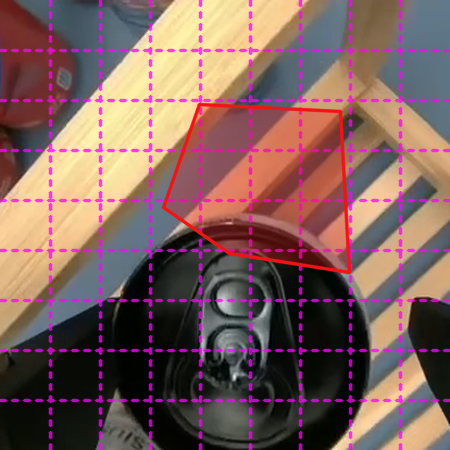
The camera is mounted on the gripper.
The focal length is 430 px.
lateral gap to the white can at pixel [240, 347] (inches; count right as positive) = -0.3
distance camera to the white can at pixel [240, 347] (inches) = 3.3
